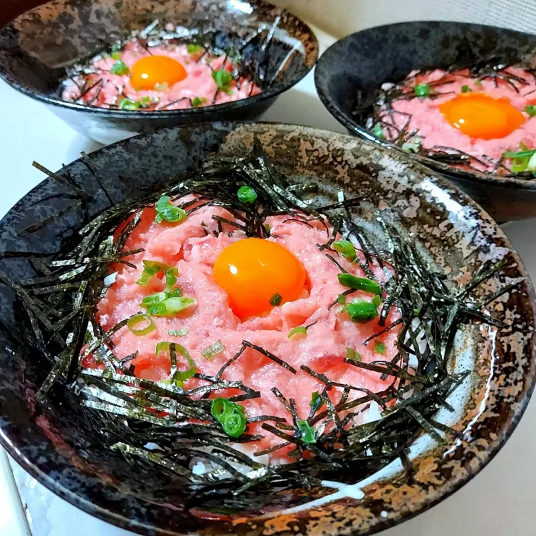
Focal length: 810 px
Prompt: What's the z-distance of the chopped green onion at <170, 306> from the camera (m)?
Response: About 0.315 m.

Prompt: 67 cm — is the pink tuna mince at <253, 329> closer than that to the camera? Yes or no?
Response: Yes

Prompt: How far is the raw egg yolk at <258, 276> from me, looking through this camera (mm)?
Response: Somewhere near 323 mm.

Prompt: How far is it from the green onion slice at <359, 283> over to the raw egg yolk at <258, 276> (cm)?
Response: 4.1 cm or so.

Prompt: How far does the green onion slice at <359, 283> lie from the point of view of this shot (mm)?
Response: Around 324 mm.

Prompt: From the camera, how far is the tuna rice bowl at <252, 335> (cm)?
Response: Close to 30.8 cm.

